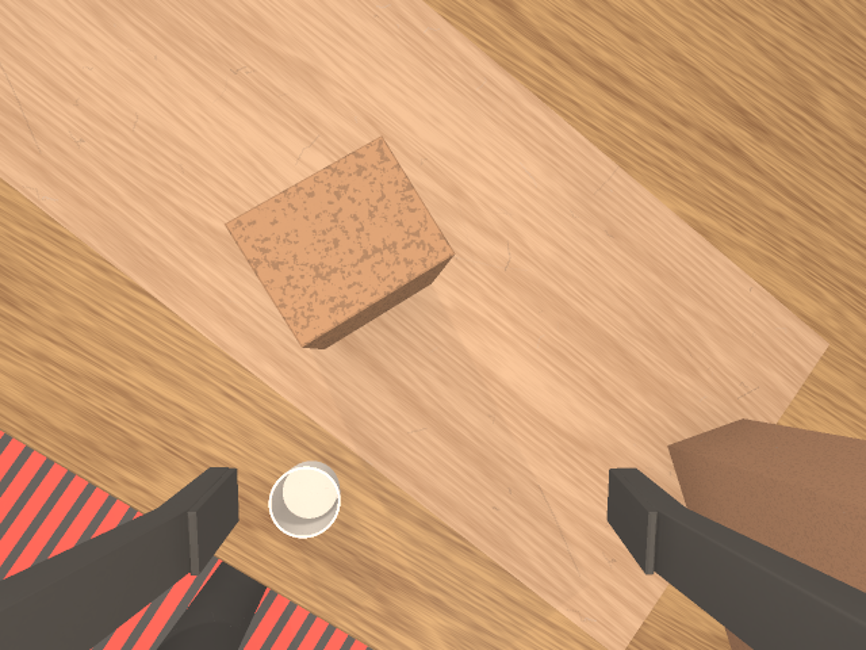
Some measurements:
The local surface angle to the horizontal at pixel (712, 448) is 90 degrees.
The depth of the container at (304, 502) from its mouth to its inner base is 2.2 cm.
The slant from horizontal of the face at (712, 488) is 90 degrees.
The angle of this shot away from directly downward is 7 degrees.
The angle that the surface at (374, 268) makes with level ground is 0 degrees.
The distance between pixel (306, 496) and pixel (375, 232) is 16.2 cm.
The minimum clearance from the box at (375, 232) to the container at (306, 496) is 6.1 cm.
